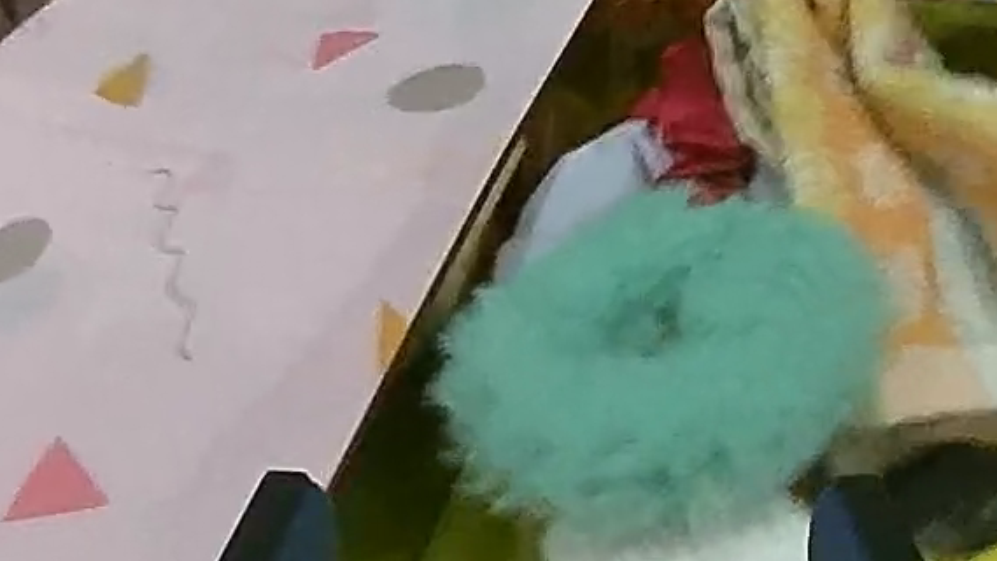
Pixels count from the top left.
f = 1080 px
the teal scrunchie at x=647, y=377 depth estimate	18cm.
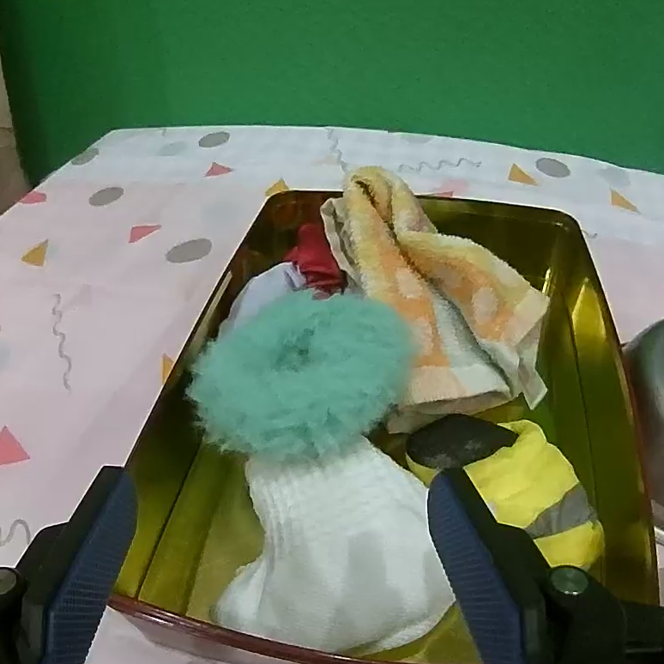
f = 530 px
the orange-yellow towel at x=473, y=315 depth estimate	22cm.
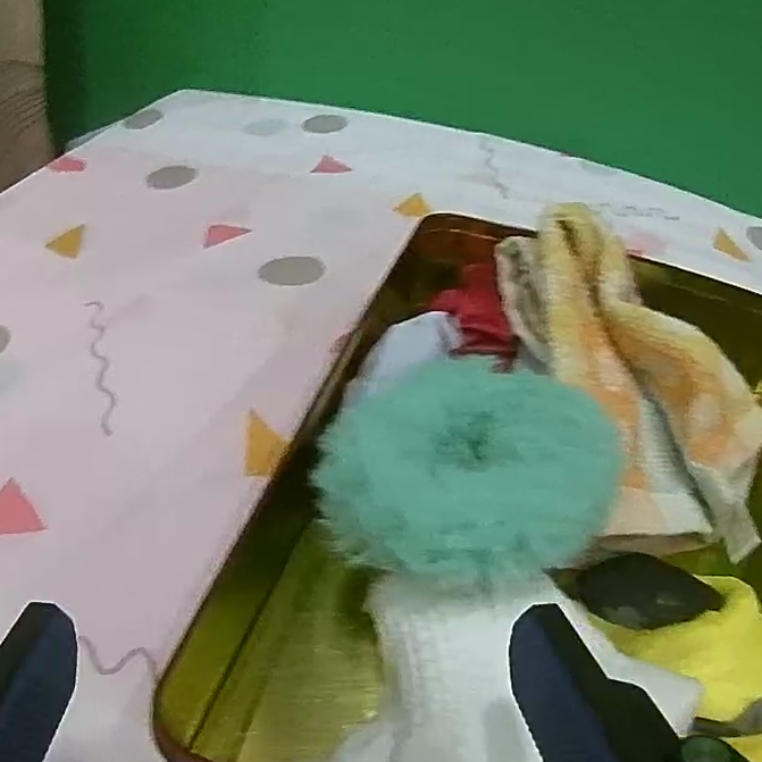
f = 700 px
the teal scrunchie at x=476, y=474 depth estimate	17cm.
